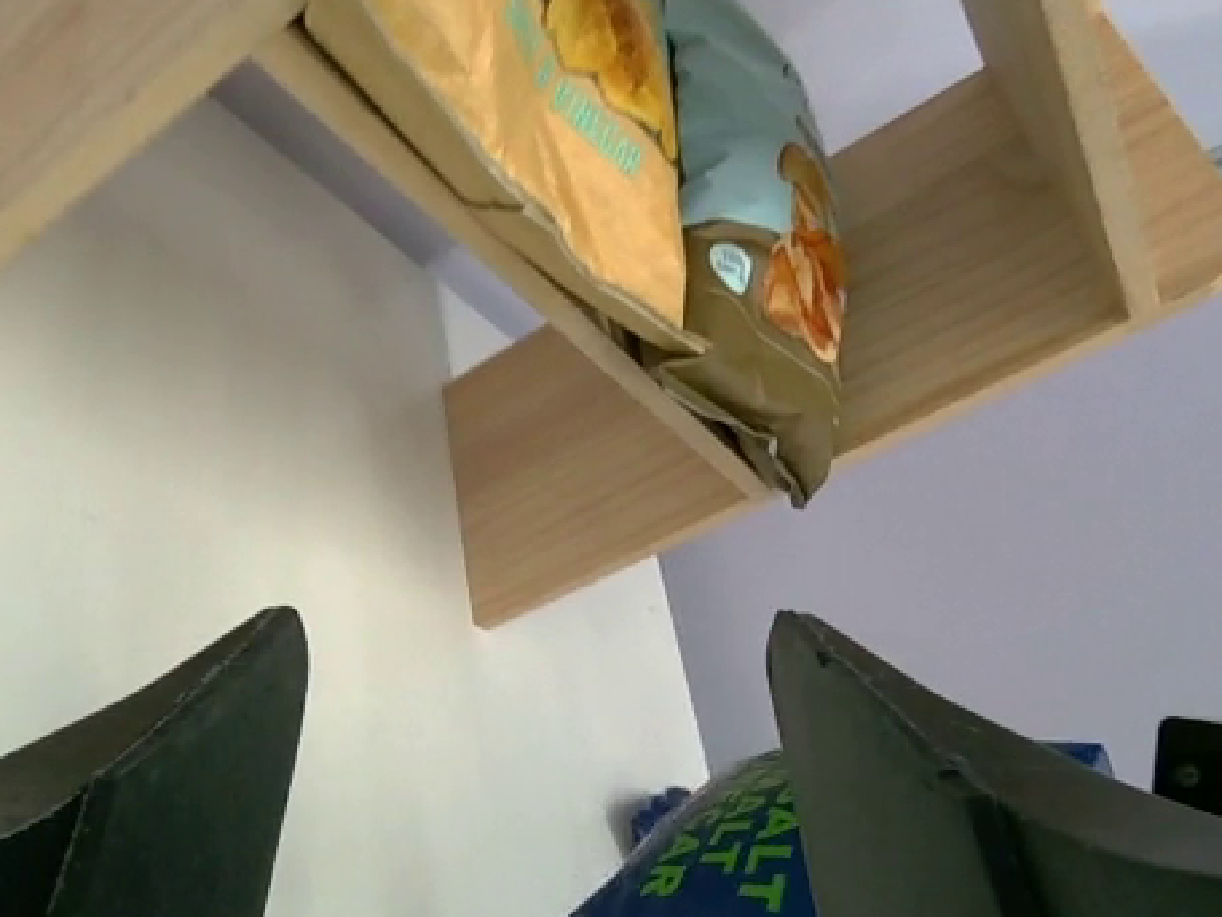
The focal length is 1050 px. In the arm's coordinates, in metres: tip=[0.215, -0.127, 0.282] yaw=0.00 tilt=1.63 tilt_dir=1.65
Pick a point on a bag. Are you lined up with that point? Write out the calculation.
Bag: at (497, 30)
Spot straight below the gripper: left of the image
Error right in the image ~ -0.009 m (measured in the arm's xy plane; from this camera angle, the point appears right of the landing spot)
Error up in the image ~ 0.252 m
Image right, in the arm's axes = (cos(yaw), sin(yaw)) = (cos(0.00), sin(0.00)) = (1.000, 0.000)
Image up, in the arm's axes = (-sin(yaw), cos(yaw)) = (0.000, 1.000)
Move = error right * image right + error up * image up = -0.009 * (1.000, 0.000) + 0.252 * (0.000, 1.000) = (-0.009, 0.252) m
Goal = tip + move = (0.215, -0.127) + (-0.009, 0.252) = (0.206, 0.125) m
Length of the move = sqrt((-0.009)**2 + 0.252**2) = 0.252 m
Lined up (within 0.02 m)? 0.252 >= 0.02, so no
